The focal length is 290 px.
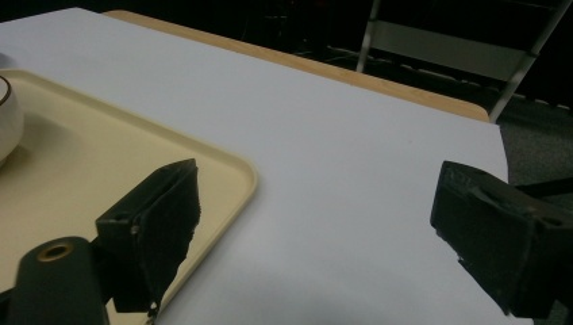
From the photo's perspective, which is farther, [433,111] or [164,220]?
[433,111]

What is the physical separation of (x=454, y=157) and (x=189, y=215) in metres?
0.323

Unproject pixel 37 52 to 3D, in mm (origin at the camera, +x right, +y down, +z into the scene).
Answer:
(-374, -165, 438)

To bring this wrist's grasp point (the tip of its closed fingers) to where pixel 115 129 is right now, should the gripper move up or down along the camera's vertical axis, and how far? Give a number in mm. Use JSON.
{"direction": "up", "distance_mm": 41}

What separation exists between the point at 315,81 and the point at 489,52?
1374mm

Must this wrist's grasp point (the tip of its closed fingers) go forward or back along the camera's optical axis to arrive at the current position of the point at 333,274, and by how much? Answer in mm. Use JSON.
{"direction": "forward", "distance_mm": 98}

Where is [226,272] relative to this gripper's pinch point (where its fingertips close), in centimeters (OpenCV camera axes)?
(-5.1, 7.1, 9.3)

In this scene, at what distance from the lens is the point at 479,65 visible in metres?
1.419

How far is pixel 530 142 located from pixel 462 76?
56.7cm

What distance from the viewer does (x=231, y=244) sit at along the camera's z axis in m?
0.222

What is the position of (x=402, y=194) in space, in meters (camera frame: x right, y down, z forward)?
(0.109, 0.030, 0.276)

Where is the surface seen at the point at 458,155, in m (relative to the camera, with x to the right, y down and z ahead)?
(0.194, -0.008, 0.328)

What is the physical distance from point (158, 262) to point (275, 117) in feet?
0.978

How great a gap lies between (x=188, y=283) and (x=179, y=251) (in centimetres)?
13.6

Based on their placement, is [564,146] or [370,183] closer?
[370,183]

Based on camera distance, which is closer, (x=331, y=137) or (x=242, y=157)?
(x=242, y=157)

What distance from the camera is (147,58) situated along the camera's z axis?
45.0 cm

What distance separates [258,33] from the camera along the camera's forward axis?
1.468 metres

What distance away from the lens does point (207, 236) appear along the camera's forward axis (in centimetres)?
22.3

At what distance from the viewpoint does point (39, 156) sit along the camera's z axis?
271mm

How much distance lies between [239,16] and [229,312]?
4.605 feet

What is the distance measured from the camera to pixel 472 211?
3.03 inches

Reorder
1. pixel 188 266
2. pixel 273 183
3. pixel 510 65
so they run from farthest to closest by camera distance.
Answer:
pixel 510 65, pixel 273 183, pixel 188 266

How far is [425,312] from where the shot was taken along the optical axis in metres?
0.195

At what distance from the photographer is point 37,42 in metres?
0.463

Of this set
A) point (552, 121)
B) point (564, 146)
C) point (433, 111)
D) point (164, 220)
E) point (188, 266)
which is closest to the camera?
point (164, 220)

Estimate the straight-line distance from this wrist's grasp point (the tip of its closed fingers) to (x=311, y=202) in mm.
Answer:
150
